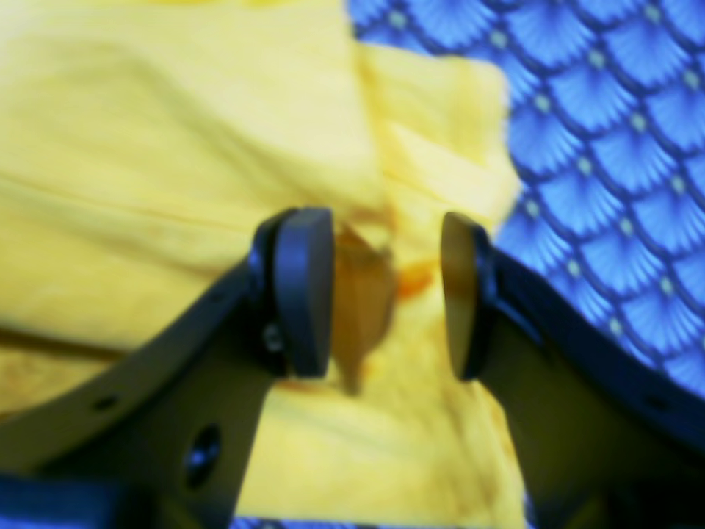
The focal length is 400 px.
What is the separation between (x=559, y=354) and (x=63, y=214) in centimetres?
17.0

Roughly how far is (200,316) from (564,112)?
14.8 cm

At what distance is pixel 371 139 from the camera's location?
14.4cm

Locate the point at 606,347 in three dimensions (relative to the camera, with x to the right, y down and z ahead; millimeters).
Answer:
(43, 14, 64)

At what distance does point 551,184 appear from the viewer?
0.152 metres

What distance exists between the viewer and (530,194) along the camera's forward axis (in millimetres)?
152

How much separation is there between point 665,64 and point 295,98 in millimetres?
143

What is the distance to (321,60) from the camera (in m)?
0.147

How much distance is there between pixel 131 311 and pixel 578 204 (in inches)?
6.93

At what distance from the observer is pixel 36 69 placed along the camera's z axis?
0.504 feet

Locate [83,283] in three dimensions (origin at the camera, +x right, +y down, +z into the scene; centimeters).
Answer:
(-9.9, 0.7, 15.7)

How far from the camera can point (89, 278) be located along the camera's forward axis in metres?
0.157

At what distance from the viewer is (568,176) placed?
15.1 cm

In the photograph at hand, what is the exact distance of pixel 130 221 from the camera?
6.00 inches

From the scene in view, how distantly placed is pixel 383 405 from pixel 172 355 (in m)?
0.103

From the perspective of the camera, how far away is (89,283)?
0.157m

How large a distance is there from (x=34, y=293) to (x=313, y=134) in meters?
0.119

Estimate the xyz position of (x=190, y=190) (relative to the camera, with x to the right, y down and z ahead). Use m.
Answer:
(-0.059, -0.027, 0.153)
